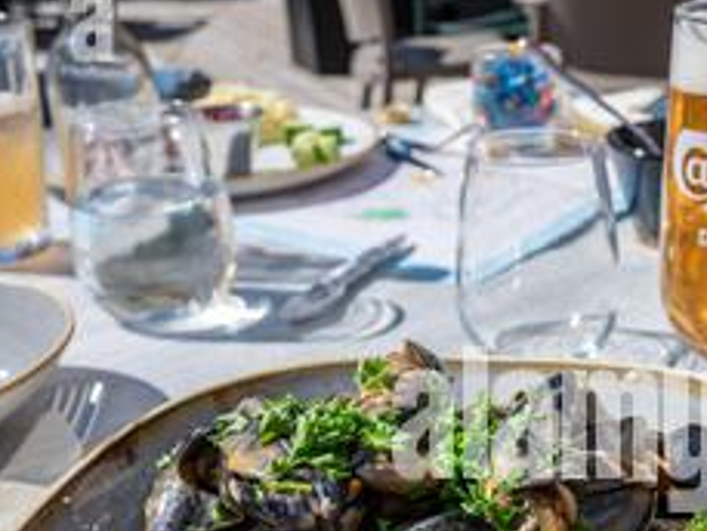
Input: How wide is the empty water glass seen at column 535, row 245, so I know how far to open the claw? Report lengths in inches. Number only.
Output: 2.8
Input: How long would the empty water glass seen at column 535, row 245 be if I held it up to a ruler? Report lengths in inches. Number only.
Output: 3.9
